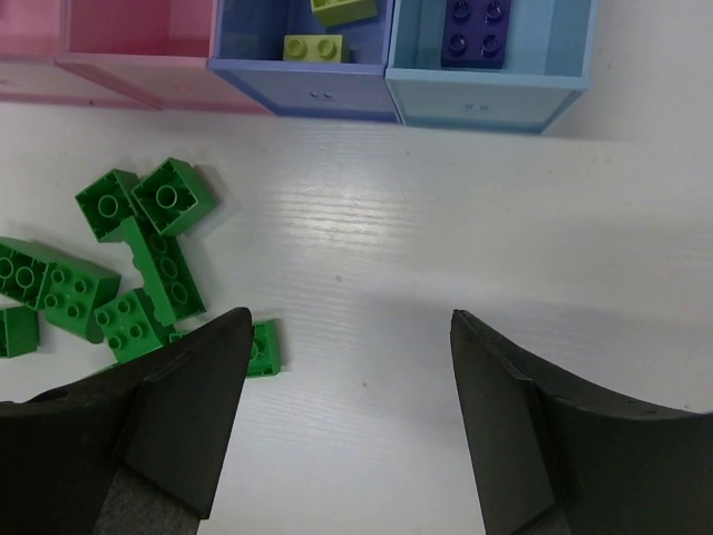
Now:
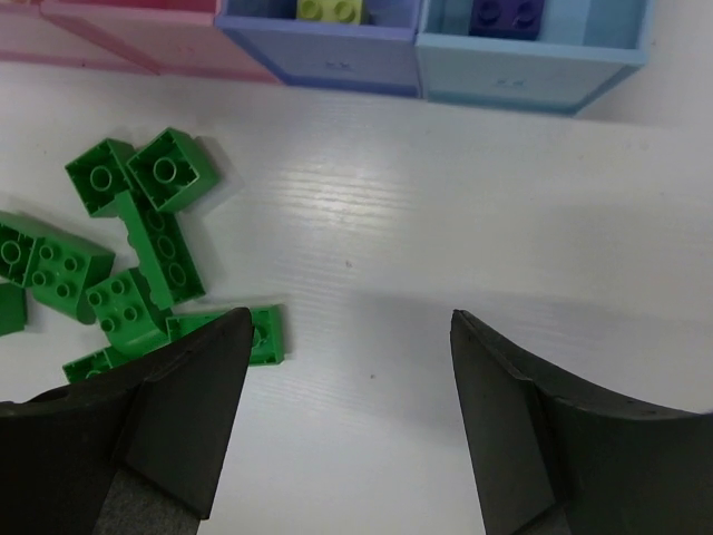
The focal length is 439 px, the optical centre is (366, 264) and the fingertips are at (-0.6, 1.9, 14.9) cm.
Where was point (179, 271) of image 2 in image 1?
[181, 289]
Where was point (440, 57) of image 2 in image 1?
[410, 88]
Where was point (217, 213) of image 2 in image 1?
[216, 235]
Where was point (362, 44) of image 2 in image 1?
[341, 78]
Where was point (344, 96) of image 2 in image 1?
[330, 123]
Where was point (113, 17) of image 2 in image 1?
[118, 63]
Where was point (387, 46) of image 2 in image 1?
[362, 79]
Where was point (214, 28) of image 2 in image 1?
[207, 70]
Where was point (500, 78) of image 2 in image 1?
[467, 104]
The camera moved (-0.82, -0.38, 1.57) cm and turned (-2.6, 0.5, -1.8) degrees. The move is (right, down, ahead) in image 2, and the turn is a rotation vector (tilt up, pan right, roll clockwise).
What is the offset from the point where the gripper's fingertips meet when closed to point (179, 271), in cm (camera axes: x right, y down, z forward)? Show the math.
In image 1: (181, 289)
Lens distortion: small
Without the rotation = (181, 289) rotated by (2.6, -0.5, 1.8) degrees = (176, 263)
Disparity in y = 263 - 271 = -8 px, too small to triangulate
Estimated depth ~ 23.8 cm
Right of the camera = (x - centre x) * depth / focal length = (179 - 366) * 23.8 / 439 = -10.1 cm
Down from the camera = (y - centre y) * depth / focal length = (271 - 264) * 23.8 / 439 = 0.4 cm
Offset = (right, down, depth) - fingertips = (-10.1, 0.4, 23.8) - (-0.6, 1.9, 14.9) = (-9.5, -1.5, 8.9) cm
Is that point where the fingertips would close? no
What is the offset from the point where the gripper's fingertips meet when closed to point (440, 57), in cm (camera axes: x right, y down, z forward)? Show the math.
In image 1: (410, 88)
Lens distortion: small
Without the rotation = (410, 88) rotated by (2.6, -0.5, 1.8) degrees = (413, 66)
Disparity in x = 413 - 440 = -27 px
Pixels from centre = 413 - 366 = 47 px
Depth = (focal length * move right - pixels from centre * move ahead) / disparity = (439 * (-0.82) - 47 * 1.57) / (-27) = (-359.98 - 73.79) / (-27) = -433.77 / (-27) = 16.1 cm
Right of the camera = (x - centre x) * depth / focal length = (440 - 366) * 16.1 / 439 = 2.7 cm
Down from the camera = (y - centre y) * depth / focal length = (57 - 264) * 16.1 / 439 = -7.6 cm
Offset = (right, down, depth) - fingertips = (2.7, -7.6, 16.1) - (-0.6, 1.9, 14.9) = (3.3, -9.5, 1.2) cm
Is that point where the fingertips would close? no
